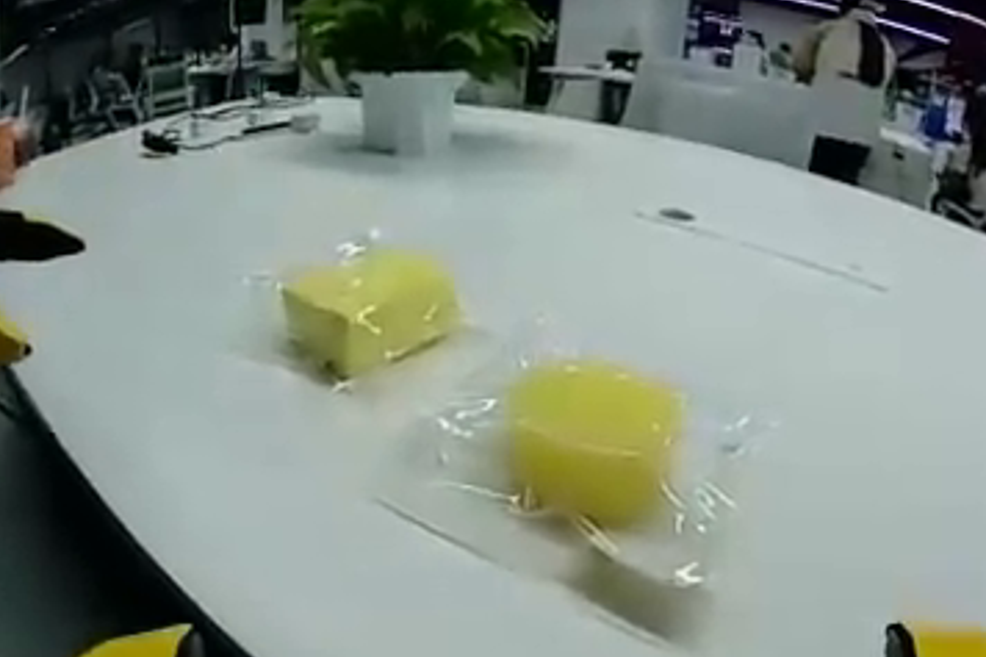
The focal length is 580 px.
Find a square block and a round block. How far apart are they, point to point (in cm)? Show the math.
Square block: at (369, 309), depth: about 31.1 cm
Round block: at (594, 439), depth: about 24.0 cm
Offset in the image plane: about 13.4 cm
Depth offset = 31.1 - 24.0 = 7.1 cm
Distance = sqrt(offset in the image plane^2 + depth offset^2) = sqrt(13.4^2 + 7.1^2) = 15.2 cm
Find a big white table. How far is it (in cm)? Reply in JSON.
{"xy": [959, 444], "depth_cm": 31.0}
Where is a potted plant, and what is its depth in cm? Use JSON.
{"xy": [411, 42], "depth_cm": 69.9}
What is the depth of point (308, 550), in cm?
21.9
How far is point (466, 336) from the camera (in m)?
0.37
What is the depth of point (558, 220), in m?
0.58
